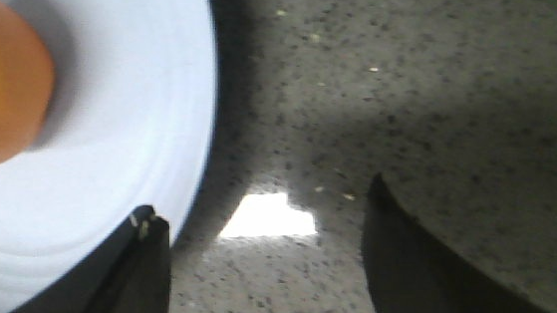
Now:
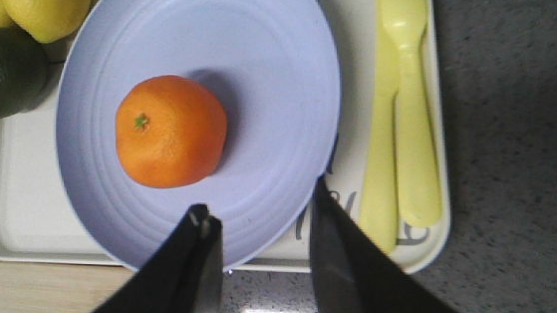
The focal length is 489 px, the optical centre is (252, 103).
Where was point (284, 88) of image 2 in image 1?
out of view
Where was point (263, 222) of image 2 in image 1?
out of view
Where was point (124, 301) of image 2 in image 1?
on the gripper
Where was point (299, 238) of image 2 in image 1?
out of view
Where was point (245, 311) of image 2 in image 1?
out of view
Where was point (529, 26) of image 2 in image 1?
out of view
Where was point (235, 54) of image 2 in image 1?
out of view
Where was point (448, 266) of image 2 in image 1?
out of view
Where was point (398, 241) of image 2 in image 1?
out of view
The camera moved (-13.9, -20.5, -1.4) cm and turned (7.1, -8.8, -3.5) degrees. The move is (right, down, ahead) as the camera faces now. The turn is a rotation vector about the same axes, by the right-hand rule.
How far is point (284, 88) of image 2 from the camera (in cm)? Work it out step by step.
Match in image 1: out of view, so can't triangulate
Estimated depth ≈ 32.3 cm
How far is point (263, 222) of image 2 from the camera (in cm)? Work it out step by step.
Match in image 1: out of view, so can't triangulate
Estimated depth ≈ 30.6 cm
